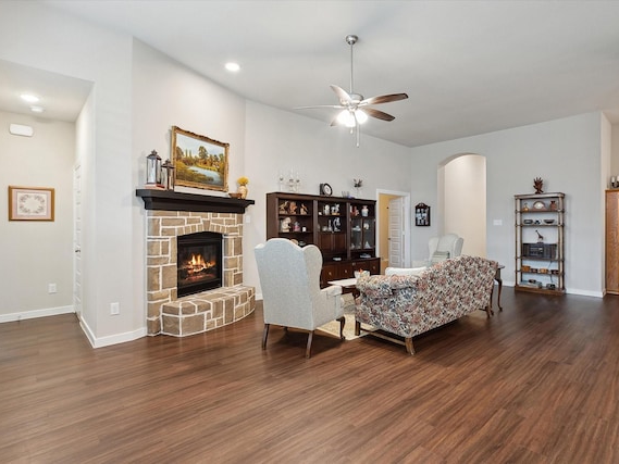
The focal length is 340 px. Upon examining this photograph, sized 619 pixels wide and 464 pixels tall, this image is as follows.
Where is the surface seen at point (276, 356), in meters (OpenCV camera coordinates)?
(-0.31, 1.20, 3.30)

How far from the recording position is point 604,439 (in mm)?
1935

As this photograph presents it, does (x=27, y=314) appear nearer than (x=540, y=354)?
No

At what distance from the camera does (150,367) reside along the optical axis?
10.2ft

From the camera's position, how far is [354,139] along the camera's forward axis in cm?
731

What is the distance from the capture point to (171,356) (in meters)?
3.35

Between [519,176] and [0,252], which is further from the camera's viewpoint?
[519,176]

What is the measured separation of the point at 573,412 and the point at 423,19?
11.8 feet

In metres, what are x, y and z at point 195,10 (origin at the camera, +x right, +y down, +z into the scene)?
(-1.08, -2.12, 3.32)

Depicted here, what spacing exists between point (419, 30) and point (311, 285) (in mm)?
2892

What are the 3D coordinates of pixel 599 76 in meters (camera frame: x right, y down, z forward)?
(3.99, -2.13, 4.53)

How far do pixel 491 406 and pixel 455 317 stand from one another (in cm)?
150

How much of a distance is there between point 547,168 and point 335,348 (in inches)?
230

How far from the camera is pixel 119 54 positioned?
3745 millimetres

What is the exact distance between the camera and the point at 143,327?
395 centimetres

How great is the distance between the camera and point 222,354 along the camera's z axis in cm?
337

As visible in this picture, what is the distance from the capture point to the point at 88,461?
6.24ft

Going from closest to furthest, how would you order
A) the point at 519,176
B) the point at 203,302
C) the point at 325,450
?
the point at 325,450 → the point at 203,302 → the point at 519,176

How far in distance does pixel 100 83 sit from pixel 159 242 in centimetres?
176

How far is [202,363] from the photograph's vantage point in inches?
125

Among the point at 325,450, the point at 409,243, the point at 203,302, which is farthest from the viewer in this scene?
the point at 409,243

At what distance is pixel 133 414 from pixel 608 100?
753cm

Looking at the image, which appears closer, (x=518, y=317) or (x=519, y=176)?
(x=518, y=317)
